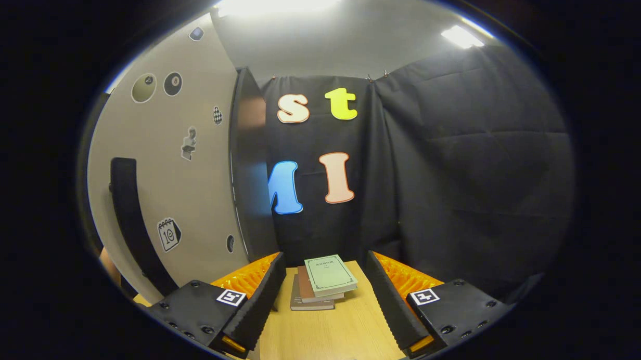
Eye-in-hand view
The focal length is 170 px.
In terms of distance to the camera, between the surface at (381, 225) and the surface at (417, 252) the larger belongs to the surface at (381, 225).
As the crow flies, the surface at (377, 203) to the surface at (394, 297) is 89.9 centimetres.
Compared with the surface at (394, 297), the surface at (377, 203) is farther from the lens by 84.8 centimetres.
